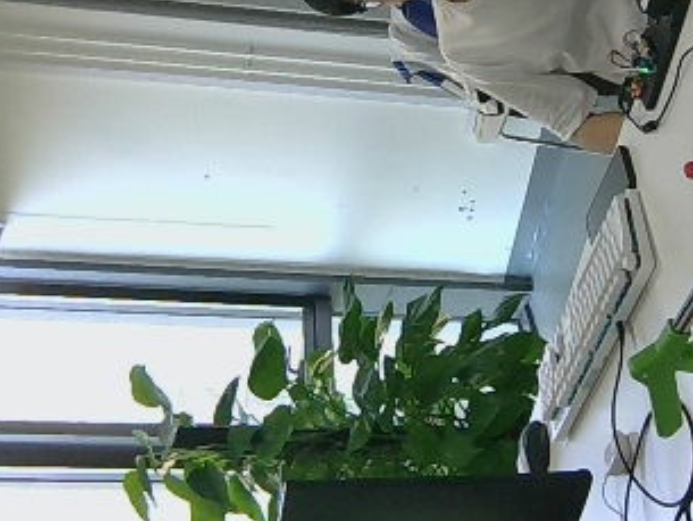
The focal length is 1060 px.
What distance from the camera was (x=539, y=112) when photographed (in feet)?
5.663

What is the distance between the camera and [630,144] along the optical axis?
1.384 m

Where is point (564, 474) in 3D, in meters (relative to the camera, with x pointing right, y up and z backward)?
(0.222, -0.217, -1.078)

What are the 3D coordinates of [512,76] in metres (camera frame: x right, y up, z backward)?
(0.269, 0.299, -1.688)

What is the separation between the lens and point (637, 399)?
4.297 ft

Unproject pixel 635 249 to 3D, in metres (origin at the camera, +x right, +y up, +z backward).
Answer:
(0.358, 0.013, -1.288)

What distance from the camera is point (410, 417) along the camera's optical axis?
315.7 cm

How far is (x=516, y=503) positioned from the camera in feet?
3.635

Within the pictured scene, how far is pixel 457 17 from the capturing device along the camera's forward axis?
1.664 metres

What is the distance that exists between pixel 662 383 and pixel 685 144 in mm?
313

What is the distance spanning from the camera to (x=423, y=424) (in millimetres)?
3130

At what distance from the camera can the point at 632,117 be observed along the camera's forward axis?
136.7 centimetres

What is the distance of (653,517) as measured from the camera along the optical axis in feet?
4.060
